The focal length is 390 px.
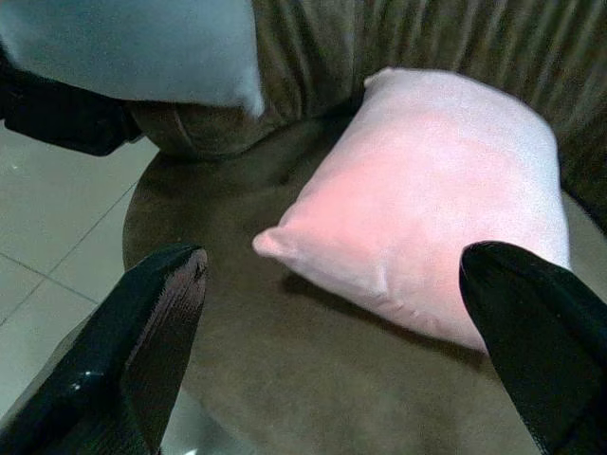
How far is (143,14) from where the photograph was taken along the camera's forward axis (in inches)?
12.22

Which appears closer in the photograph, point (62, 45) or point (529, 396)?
point (529, 396)

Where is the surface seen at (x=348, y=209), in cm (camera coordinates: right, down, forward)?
(3.9, -1.0, 32.1)

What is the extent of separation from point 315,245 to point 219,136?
266mm

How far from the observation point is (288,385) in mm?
387

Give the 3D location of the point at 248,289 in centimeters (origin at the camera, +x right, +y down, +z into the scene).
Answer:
(-5.8, 7.5, 43.3)

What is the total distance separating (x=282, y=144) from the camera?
0.59m

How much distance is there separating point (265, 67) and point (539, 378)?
50.5 cm

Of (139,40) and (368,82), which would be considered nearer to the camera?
(139,40)

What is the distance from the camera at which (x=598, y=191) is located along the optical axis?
0.54 metres

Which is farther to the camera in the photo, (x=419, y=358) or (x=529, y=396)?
(x=419, y=358)

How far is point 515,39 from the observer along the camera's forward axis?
1.691ft

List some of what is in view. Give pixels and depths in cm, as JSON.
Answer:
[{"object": "pink pillow", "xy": [441, 199], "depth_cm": 32.2}]

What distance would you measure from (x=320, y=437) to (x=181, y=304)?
349mm

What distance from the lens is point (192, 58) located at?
350 mm

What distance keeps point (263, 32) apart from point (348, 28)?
0.431 ft

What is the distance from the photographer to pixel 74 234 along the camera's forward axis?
0.92 meters

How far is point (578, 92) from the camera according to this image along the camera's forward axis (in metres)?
0.52
